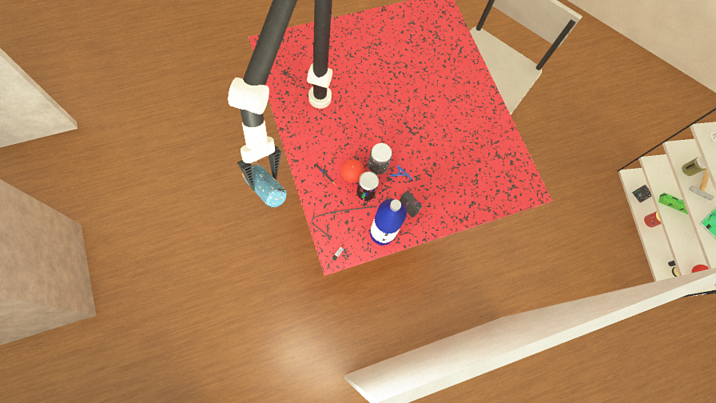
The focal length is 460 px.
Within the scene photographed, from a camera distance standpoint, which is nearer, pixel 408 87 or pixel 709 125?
pixel 408 87

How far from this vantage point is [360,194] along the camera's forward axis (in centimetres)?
159.0

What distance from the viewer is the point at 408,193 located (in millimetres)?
1564

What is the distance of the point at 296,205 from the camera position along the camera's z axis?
257.6 centimetres

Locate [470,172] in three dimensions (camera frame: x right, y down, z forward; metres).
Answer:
(0.412, -0.107, 1.700)

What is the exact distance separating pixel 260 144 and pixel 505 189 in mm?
958

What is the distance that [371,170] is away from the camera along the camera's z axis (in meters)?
1.655

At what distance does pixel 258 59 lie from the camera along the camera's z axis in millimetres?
1030

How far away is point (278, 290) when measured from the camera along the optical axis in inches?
95.24

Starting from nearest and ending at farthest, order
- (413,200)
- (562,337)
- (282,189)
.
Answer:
1. (562,337)
2. (282,189)
3. (413,200)

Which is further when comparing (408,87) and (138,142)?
(138,142)

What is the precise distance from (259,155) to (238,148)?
1571 mm

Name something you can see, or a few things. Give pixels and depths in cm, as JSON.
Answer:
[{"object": "jar", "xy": [379, 158], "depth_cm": 156.1}, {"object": "bottle", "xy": [387, 221], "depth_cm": 135.6}, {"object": "box", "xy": [410, 204], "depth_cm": 155.4}]

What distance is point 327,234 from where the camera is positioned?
5.186 feet

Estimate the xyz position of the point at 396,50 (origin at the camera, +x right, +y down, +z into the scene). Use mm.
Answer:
(154, -600, 1847)

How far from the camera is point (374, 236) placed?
1.536m

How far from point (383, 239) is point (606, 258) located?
172.6 centimetres

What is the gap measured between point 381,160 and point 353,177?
116mm
